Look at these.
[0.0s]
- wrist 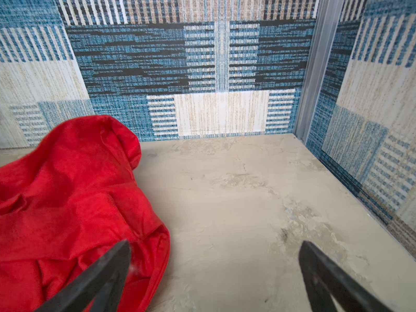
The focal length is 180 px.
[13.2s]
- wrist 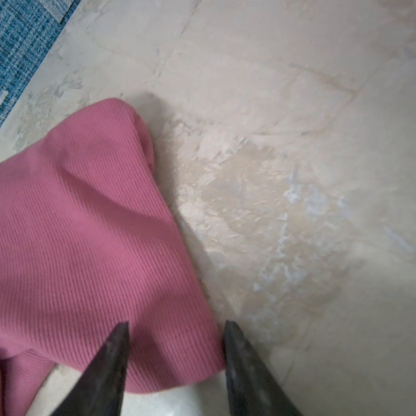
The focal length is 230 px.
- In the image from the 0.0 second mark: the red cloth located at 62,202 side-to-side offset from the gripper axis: Left by 156 mm
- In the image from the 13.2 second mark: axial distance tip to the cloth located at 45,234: 44 mm
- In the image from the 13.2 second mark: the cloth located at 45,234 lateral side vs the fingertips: Left
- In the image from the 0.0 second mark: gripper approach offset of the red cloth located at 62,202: 81 mm
